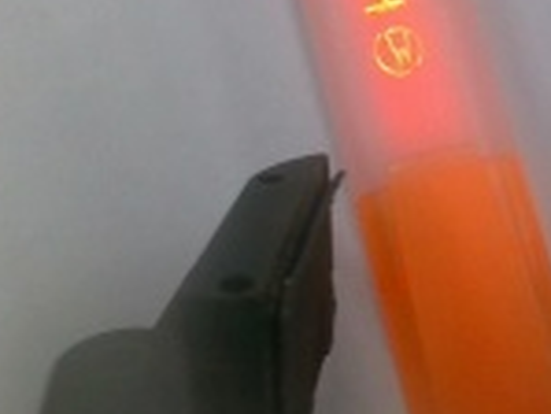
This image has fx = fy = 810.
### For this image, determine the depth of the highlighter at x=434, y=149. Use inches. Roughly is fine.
roughly 4 in

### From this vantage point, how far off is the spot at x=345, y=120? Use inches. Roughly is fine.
roughly 5 in

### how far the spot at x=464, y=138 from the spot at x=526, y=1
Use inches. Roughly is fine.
roughly 1 in

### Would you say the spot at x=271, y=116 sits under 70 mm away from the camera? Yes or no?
no

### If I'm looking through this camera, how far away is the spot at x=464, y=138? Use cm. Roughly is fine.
roughly 11 cm

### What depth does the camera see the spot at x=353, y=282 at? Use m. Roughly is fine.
roughly 0.12 m

